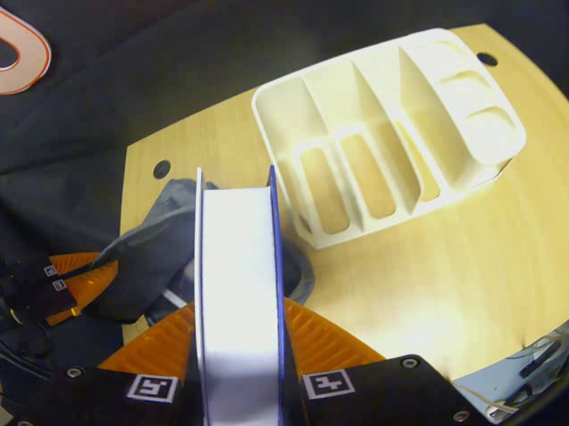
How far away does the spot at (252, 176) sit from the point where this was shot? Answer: 60.9 centimetres
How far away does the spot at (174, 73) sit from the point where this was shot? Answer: 48.7 centimetres
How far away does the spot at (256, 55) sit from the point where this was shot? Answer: 49.9 centimetres
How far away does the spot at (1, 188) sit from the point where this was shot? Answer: 60.7 centimetres
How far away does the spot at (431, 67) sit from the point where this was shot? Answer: 32.4 centimetres
